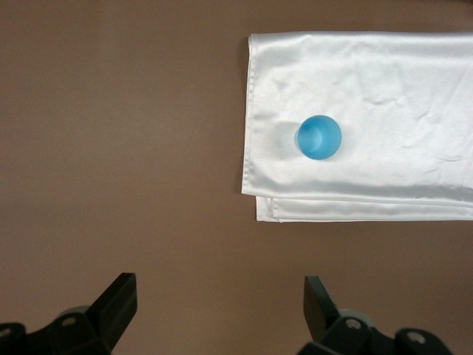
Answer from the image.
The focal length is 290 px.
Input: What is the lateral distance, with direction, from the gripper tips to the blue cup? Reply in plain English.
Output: With respect to the gripper tips, the lateral displacement of the blue cup is 14.3 cm to the right.
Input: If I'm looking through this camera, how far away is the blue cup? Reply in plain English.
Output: The camera is separated from the blue cup by 47.0 cm.
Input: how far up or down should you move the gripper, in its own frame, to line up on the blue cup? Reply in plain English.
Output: The TCP, moving up or down in the tool frame to center on the blue cup, needs to go 11.0 cm up.
